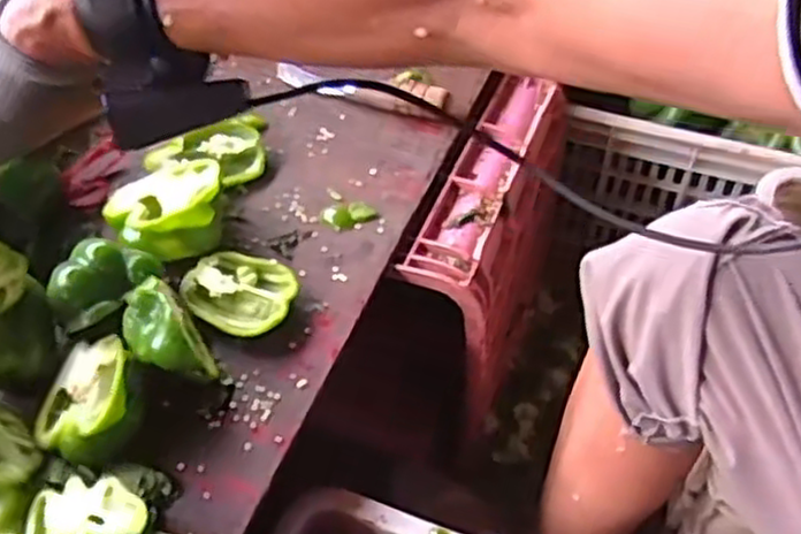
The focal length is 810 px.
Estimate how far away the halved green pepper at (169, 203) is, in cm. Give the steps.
Edge pixels: (101, 211), (221, 212)
Real size ≈ 9.3 cm
Size in pixels = √((221 − 101)² + (212 − 211)²) = 120 px
Depth = focal length × real size / size in pixels = 810 × 9.3 / 120 = 62.8 cm
